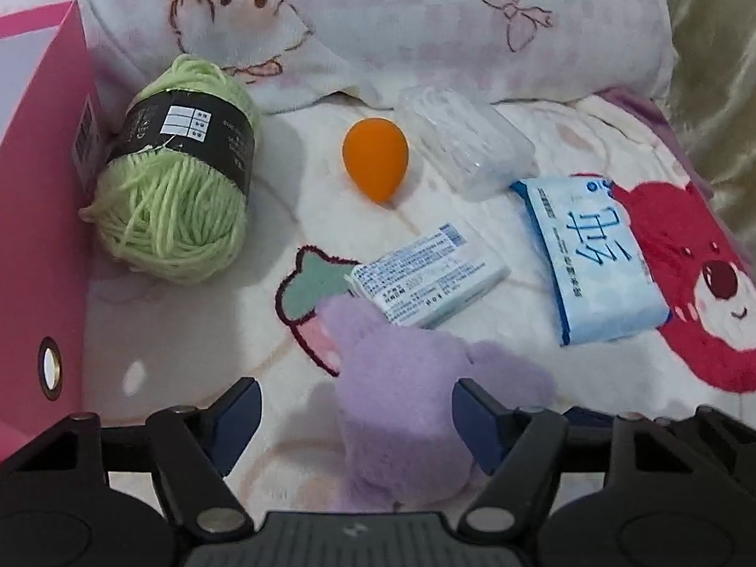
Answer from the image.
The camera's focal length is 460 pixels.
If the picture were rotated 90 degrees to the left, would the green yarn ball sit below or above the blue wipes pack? below
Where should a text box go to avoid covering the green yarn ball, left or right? right
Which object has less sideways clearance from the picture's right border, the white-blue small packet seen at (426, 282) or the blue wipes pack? the blue wipes pack
